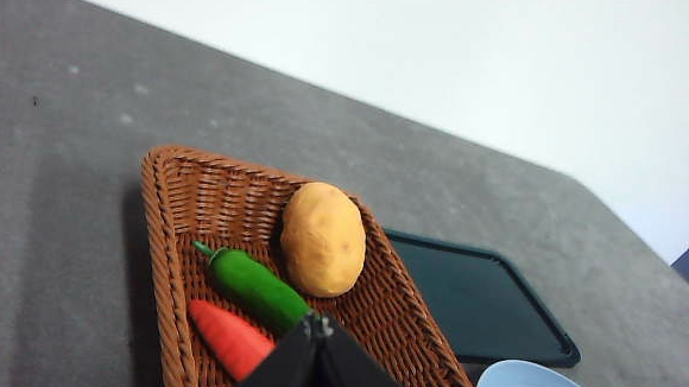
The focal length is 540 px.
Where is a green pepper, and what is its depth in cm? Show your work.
Pixel: (244, 280)
Endpoints: (234, 300), (261, 264)
Apparent size = √((261 - 234)² + (300 - 264)²) = 45 px
True size ≈ 3.0 cm
Depth = focal length × true size / apparent size = 540 × 3.0 / 45 = 36.0 cm
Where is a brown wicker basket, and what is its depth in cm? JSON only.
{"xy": [215, 198], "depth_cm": 41.6}
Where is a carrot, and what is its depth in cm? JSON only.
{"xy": [239, 346], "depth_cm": 31.2}
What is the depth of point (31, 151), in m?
0.41
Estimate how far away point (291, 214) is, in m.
0.41
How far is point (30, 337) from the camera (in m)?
0.29
